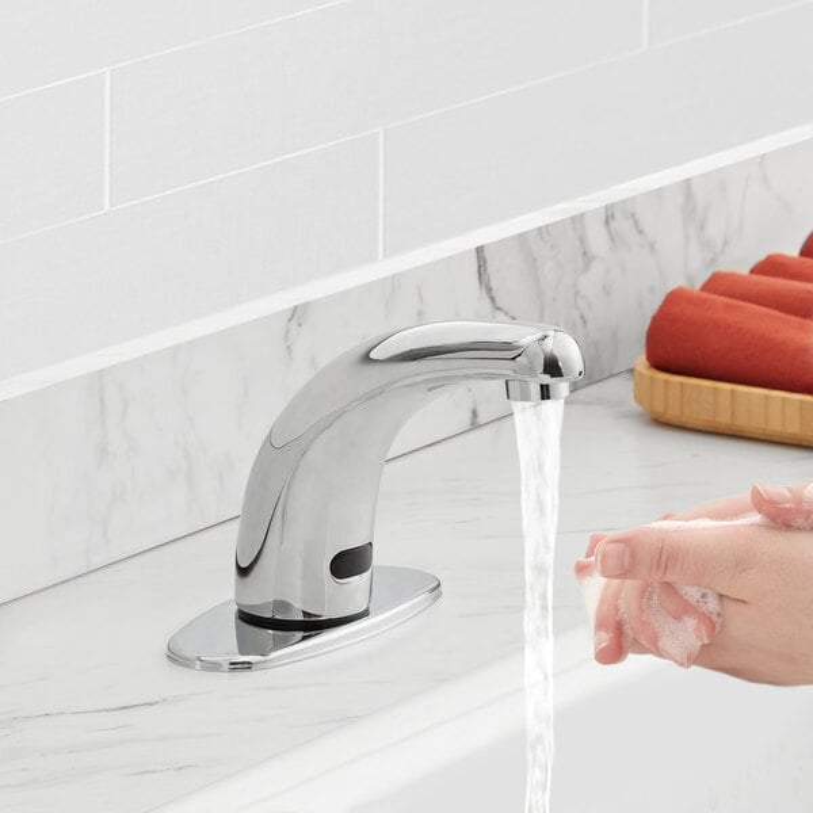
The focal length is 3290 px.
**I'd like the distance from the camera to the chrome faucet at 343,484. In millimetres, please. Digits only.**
1620

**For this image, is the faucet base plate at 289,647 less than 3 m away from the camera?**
Yes.

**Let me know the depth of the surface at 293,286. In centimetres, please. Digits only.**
180.8

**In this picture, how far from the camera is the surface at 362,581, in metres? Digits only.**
1.654

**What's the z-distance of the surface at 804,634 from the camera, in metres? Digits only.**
1.459

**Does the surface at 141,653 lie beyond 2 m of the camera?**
No.

